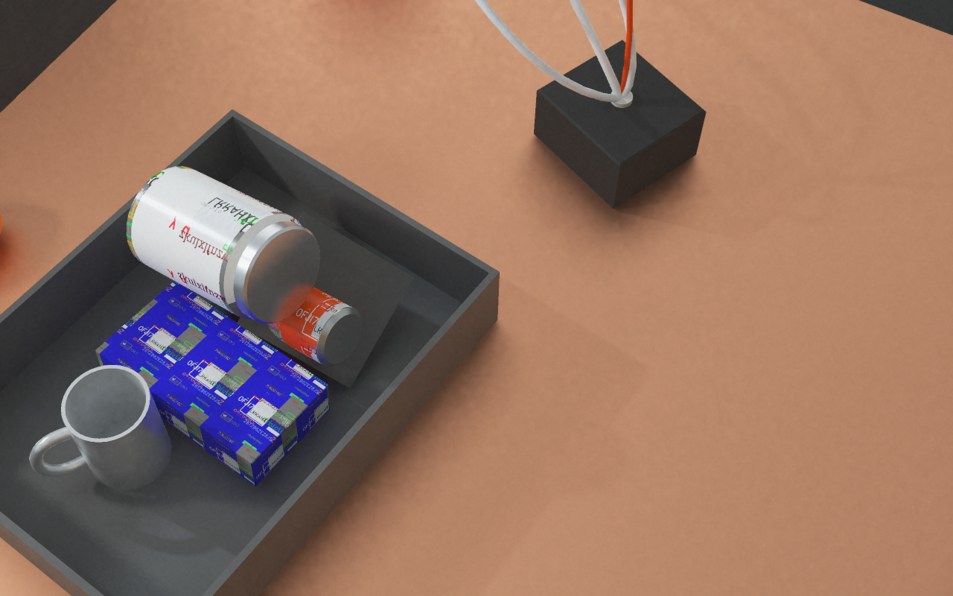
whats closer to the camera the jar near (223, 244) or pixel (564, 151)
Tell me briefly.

The nearer one is the jar near (223, 244).

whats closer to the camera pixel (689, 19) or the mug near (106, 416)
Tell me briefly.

The nearer one is the mug near (106, 416).

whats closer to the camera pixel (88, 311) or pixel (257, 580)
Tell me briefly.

The nearer one is pixel (257, 580).

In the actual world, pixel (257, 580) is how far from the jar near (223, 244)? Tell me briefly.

Best guess: 256 mm.

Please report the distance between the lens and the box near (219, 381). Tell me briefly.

Estimated at 1027 mm.

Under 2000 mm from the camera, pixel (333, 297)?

Yes

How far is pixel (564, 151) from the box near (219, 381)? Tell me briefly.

Somewhere around 398 mm.

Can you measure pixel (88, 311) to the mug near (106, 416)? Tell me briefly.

Around 122 mm.

